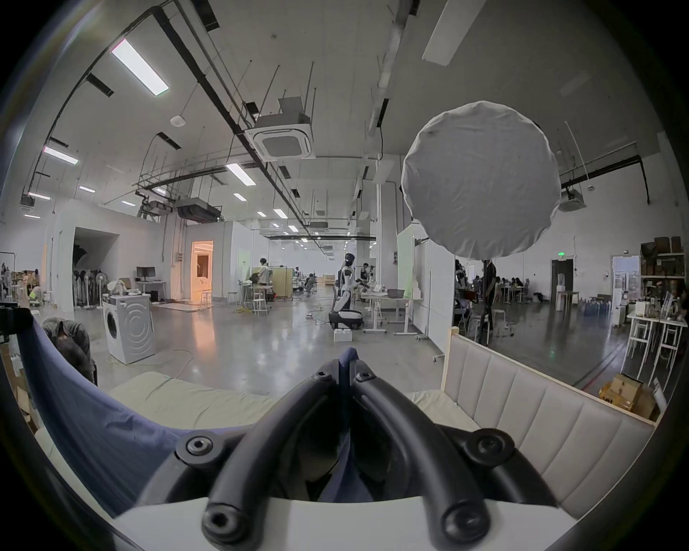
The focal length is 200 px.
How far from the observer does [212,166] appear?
5.33 meters

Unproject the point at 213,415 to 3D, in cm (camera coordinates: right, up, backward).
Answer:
(-62.9, -66.9, -69.1)

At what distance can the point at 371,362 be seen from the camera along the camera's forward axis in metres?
2.54

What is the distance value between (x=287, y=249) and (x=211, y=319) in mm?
3741

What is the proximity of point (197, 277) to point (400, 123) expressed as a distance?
8.13m

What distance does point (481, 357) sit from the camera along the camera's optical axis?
0.72 meters

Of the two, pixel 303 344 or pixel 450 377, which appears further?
pixel 303 344

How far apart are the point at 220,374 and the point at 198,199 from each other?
19.107ft

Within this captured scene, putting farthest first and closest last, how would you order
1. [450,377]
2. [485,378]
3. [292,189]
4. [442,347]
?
[292,189]
[442,347]
[450,377]
[485,378]

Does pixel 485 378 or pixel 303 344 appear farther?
pixel 303 344

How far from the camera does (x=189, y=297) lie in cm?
595.0

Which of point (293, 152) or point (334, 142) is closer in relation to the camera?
point (293, 152)

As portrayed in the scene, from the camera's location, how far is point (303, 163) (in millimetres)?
6313

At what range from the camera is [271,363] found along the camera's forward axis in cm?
243.8

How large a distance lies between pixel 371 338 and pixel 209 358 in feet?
8.86

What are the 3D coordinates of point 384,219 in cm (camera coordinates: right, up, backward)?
(119.0, 168.0, -589.1)

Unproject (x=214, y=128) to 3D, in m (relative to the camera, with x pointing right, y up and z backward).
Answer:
(-3.569, 4.019, -3.855)

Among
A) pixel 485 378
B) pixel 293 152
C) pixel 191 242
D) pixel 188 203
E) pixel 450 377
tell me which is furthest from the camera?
pixel 191 242

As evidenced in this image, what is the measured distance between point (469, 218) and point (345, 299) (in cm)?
353.3

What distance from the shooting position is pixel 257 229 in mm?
7159

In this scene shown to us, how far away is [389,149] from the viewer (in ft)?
17.56

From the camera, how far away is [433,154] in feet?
2.51

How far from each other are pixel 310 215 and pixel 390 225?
11.084ft
